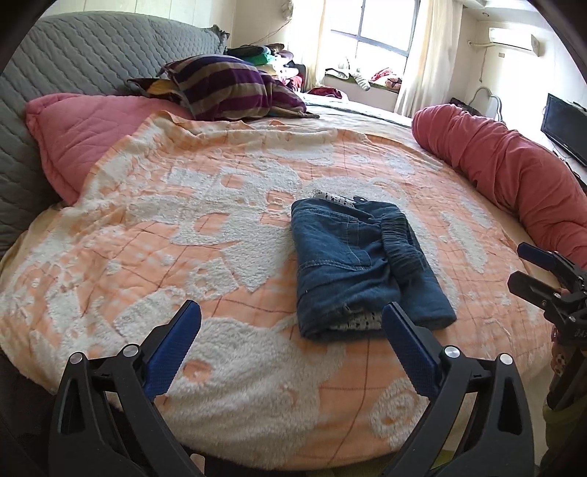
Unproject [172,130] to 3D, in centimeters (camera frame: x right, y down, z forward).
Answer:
(-29.9, -28.1, 46.1)

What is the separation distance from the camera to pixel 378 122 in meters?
1.038

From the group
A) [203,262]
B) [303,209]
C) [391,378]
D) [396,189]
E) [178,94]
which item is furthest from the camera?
[178,94]

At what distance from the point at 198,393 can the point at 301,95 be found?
167.9 cm

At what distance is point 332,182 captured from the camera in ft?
1.449

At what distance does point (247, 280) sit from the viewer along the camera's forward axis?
242mm

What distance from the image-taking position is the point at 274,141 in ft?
1.792

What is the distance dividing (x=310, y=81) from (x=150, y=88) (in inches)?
85.23

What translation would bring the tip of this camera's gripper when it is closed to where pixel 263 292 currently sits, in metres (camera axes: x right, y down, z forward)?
(-0.029, 0.019, 0.103)

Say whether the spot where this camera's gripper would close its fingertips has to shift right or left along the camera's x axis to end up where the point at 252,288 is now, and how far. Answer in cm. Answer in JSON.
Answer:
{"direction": "left", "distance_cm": 4.1}

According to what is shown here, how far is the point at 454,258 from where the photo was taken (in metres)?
0.315

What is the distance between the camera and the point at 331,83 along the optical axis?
2.233 m

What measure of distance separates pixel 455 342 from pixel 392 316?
188 millimetres

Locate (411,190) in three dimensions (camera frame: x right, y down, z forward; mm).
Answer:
(288, -124, 480)

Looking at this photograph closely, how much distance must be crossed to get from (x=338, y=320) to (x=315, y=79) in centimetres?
271.8

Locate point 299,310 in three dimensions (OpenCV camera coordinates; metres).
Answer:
(0.007, 0.060, 0.191)

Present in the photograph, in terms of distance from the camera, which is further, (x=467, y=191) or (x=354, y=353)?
(x=467, y=191)

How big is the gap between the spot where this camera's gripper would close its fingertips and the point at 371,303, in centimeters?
8.5

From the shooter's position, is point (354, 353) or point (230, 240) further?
point (230, 240)

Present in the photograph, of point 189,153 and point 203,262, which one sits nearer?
point 203,262

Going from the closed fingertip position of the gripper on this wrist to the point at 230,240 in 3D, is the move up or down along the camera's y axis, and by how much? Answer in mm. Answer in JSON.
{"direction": "up", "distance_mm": 37}

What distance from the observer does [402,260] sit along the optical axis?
0.689 feet

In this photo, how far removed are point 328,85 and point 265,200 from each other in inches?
105.23

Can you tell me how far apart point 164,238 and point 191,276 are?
8.5 cm

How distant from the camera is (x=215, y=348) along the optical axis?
0.177 meters

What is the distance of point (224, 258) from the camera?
265 millimetres

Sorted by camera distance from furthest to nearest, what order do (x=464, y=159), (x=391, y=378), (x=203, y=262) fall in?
(x=464, y=159) > (x=203, y=262) > (x=391, y=378)
